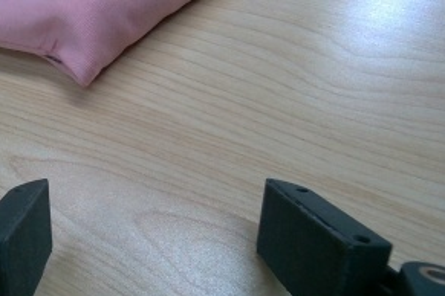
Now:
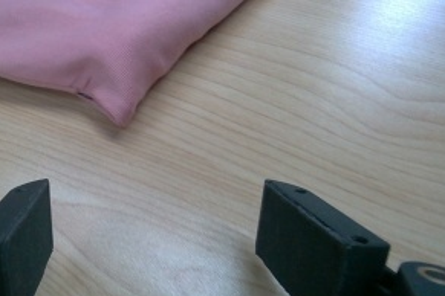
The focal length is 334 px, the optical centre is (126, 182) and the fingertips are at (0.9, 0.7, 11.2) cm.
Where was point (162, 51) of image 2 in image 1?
[129, 14]
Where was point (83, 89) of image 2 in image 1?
[51, 51]
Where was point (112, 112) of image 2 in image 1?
[75, 71]
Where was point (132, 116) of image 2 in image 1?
[96, 76]
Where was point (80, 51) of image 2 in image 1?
[47, 9]
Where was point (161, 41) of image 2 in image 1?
[127, 5]
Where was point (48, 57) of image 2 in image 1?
[16, 19]
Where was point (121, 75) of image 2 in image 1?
[84, 34]
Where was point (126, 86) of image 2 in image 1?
[88, 45]
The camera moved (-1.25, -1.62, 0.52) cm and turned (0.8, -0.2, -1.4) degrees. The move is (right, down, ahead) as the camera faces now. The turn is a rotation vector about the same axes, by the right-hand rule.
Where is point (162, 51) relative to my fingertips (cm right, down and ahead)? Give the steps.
In image 1: (129, 14)
Lens distortion: small
Corrected for the turn = (129, 14) rotated by (-0.8, 0.2, 1.4) degrees = (134, 20)
Disparity in y = 20 - 51 = -31 px
Pixels from centre = 20 - 182 = -162 px
Depth = (focal length × move down - pixels from centre × move ahead) / disparity = (334 × (-1.62) - (-162) × 0.52) / (-31) = (-541.08 - (-84.24)) / (-31) = -456.84 / (-31) = 14.7 cm
Right of the camera = (x - centre x) × depth / focal length = (162 - 126) × 14.7 / 334 = 1.6 cm
Down from the camera = (y - centre y) × depth / focal length = (51 - 182) × 14.7 / 334 = -5.8 cm
From the fingertips = (right, down, depth) - fingertips = (1.6, -5.8, 14.7) - (0.9, 0.7, 11.2) = (0.7, -6.5, 3.5) cm
Would the fingertips close on that exact spot? no
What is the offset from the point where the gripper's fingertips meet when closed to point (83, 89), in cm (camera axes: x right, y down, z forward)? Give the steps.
In image 1: (51, 51)
Lens distortion: small
Corrected for the turn = (51, 51) rotated by (-0.8, 0.2, 1.4) degrees = (56, 55)
Disparity in y = 55 - 89 = -34 px
Pixels from centre = 55 - 182 = -127 px
Depth = (focal length × move down - pixels from centre × move ahead) / disparity = (334 × (-1.62) - (-127) × 0.52) / (-34) = (-541.08 - (-66.04)) / (-34) = -475.04 / (-34) = 14.0 cm
Right of the camera = (x - centre x) × depth / focal length = (83 - 126) × 14.0 / 334 = -1.8 cm
Down from the camera = (y - centre y) × depth / focal length = (89 - 182) × 14.0 / 334 = -3.9 cm
From the fingertips = (right, down, depth) - fingertips = (-1.8, -3.9, 14.0) - (0.9, 0.7, 11.2) = (-2.7, -4.6, 2.8) cm
Would the fingertips close on that exact spot? no
